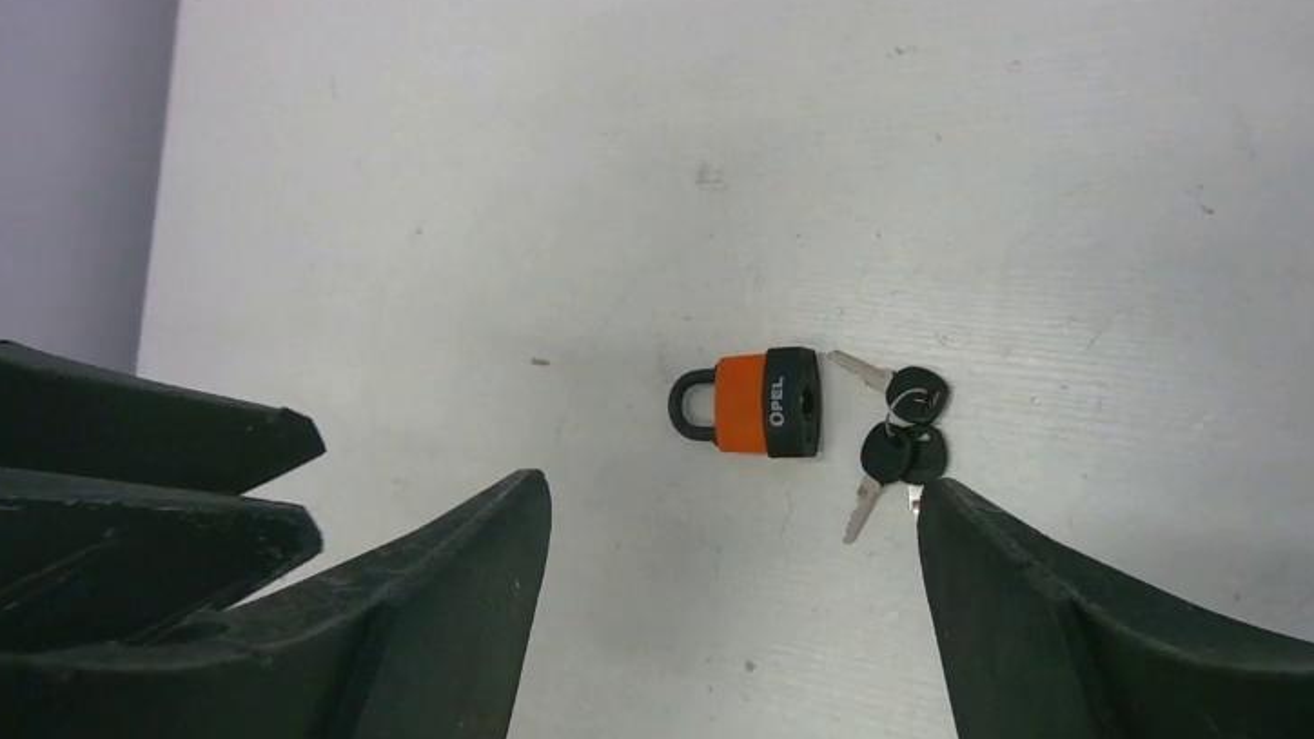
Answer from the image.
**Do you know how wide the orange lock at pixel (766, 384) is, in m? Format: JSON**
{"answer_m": 0.041}

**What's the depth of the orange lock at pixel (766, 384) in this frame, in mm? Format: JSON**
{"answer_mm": 325}

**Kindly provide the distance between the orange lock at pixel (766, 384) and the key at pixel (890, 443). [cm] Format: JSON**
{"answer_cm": 5.6}

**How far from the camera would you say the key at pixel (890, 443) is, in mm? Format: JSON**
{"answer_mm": 316}

